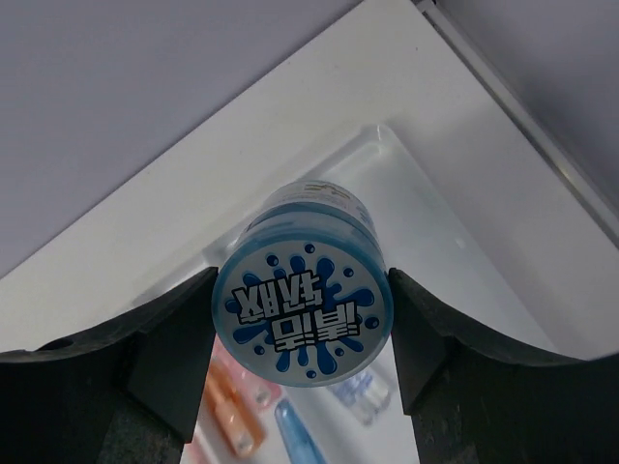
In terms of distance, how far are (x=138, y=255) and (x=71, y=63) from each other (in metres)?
0.189

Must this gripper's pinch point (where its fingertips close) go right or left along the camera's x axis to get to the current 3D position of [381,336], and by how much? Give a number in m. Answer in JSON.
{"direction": "right", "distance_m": 0.028}

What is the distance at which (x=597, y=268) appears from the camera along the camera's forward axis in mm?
301

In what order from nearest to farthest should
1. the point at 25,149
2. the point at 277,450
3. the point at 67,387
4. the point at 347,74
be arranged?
the point at 67,387
the point at 25,149
the point at 277,450
the point at 347,74

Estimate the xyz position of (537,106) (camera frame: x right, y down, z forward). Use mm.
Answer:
(195, -109, 334)

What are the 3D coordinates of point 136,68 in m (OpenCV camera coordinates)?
(-0.133, -0.118, 0.275)

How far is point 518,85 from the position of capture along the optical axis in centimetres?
33.8

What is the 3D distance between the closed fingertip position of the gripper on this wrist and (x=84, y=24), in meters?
0.210

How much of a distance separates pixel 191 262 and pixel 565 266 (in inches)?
12.70

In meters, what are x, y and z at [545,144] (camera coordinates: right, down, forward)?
(0.198, -0.074, 0.327)

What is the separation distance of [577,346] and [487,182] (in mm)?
149

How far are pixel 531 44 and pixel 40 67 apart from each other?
35.7 centimetres

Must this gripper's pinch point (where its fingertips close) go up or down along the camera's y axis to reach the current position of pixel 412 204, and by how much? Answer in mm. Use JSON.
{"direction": "up", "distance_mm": 41}

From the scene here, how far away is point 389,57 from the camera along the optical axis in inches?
13.71

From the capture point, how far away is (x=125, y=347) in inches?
2.97

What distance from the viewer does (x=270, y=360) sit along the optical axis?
0.441 feet

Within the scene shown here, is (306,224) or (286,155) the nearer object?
(306,224)

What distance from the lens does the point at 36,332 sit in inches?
15.22

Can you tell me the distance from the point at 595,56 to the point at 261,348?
293mm

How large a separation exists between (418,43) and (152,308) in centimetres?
33.9

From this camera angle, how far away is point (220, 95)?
0.360 metres

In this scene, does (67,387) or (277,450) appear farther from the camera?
(277,450)

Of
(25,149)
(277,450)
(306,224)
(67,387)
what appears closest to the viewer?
(67,387)

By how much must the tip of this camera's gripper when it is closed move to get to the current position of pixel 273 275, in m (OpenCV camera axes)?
(-0.009, -0.004, -0.026)

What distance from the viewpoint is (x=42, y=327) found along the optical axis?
386 mm

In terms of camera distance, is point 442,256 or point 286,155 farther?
point 286,155

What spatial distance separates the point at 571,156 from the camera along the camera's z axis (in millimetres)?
325
